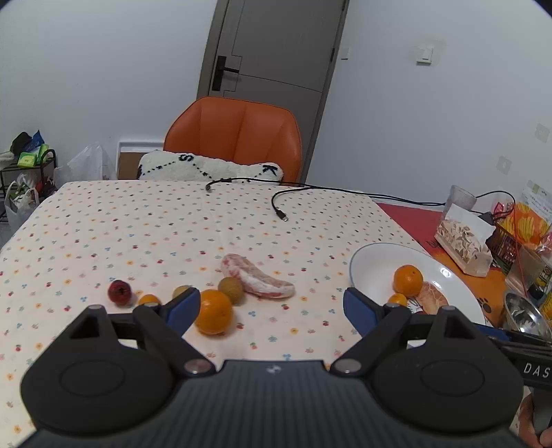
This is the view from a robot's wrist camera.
Q1. what is distance of point (386, 42) to the camera
A1. 1027 millimeters, roughly.

Q2. Point (286, 318) nearer to the lens than point (243, 38)? Answer yes or no.
A2. yes

Q3. Find the difference in distance from the camera, point (418, 111) versus point (402, 298).
A3. Estimated 679 millimeters.

Q4. camera to point (362, 151) longer than camera to point (479, 114)? Answer yes or no.
A4. yes

Q5. Now find how far point (479, 114) is from point (243, 38).
A5. Around 1377 millimeters.

Q6. Compute the norm of the vector from point (362, 151) to point (286, 318).
A6. The distance is about 1301 millimeters.

